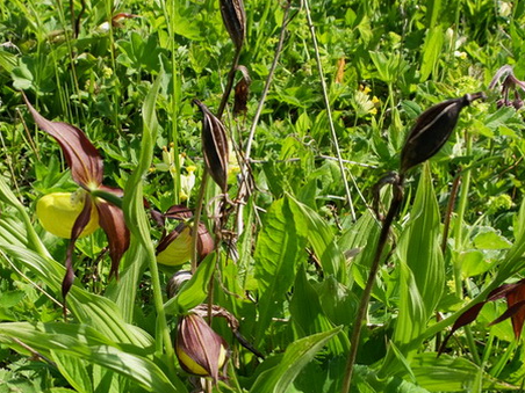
[request] Checking: how far is the lady's slipper orchid at pixel (91, 196) from the broad green leaf at pixel (421, 266)? Give it in m.
[reply] 0.151 m
[request] How far should the jaws open to grab the brown seed capsule at pixel (215, 146)? Give it in m.
[reply] 0.011 m
[request] How far into the scene is the broad green leaf at pixel (421, 266), counting from the camera? Give it in m.
[reply] 0.477 m
[request] How much does the brown seed capsule at pixel (215, 146) measure along its longest side? Give it in m.
[reply] 0.034 m
[request] Estimate how far from the lens the lady's slipper orchid at pixel (91, 196) is. Give it in m.
[reply] 0.432 m
